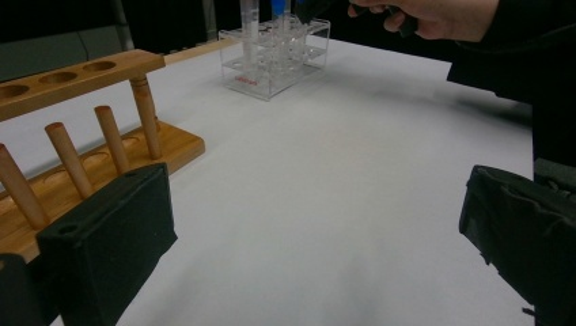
Is the spot at pixel (x=26, y=230) out past 3.6 in from the camera? Reply YES or NO.

YES.

What is the depth value of the spot at pixel (x=98, y=31)?

Around 60.9 in.

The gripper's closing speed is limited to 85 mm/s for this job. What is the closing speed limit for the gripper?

85 mm/s

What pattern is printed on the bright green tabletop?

The tabletop is plain white, not green

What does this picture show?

A white tabletop holds a wooden rack with pegs and a clear rack with tubes, with a person's hand at the top and dark gripper jaws at the sides.

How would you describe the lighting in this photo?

The lighting is rather dim, with a pale surface standing out against dark surroundings.

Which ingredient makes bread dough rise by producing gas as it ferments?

Yeast makes bread dough rise.

Depth comparison between the spot at pixel (x=396, y=184) and the wooden rack @ (x=68, y=151): which is farther?

The spot at pixel (x=396, y=184).

